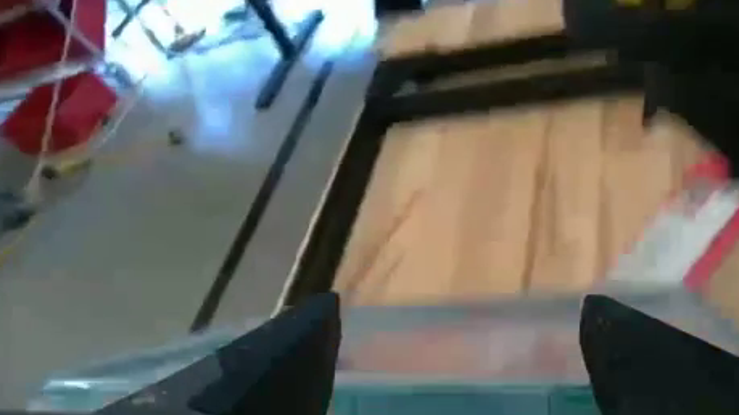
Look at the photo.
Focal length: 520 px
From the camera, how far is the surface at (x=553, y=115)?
41.8 cm
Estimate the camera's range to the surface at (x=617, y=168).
35.4 cm
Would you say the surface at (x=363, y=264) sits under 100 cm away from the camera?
yes
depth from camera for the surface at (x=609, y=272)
31.1 cm
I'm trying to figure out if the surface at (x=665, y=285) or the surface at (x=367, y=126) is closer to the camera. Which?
the surface at (x=665, y=285)
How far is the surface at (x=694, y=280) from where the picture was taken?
28.1 cm
